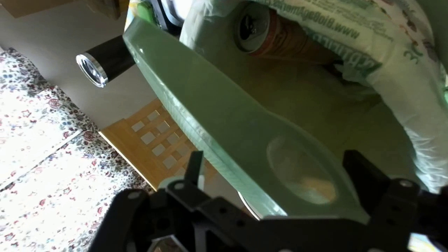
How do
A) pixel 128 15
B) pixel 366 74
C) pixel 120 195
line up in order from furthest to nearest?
pixel 128 15
pixel 366 74
pixel 120 195

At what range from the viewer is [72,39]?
1466 mm

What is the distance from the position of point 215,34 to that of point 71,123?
139.3 cm

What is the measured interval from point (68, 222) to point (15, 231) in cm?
20.5

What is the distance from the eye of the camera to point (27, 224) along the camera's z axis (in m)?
1.192

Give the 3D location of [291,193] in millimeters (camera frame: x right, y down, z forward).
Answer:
(36, 36, 141)

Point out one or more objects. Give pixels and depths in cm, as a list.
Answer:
- lid (217,94): 15.6 cm
- pale liner bag (402,69): 17.1 cm
- can (255,28): 25.6 cm

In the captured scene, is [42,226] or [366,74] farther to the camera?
[42,226]

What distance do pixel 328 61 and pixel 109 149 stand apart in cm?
132.3

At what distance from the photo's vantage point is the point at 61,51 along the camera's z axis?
1428 mm

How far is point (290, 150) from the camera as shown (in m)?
0.150

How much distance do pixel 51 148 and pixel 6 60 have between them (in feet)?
1.627

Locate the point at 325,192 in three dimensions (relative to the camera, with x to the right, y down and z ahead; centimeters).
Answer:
(5.6, 3.6, 14.4)

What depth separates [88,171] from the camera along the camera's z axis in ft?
4.472

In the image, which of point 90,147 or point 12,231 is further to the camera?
point 90,147

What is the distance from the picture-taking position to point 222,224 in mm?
84

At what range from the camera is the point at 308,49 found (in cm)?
30.1

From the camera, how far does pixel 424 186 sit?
215 millimetres
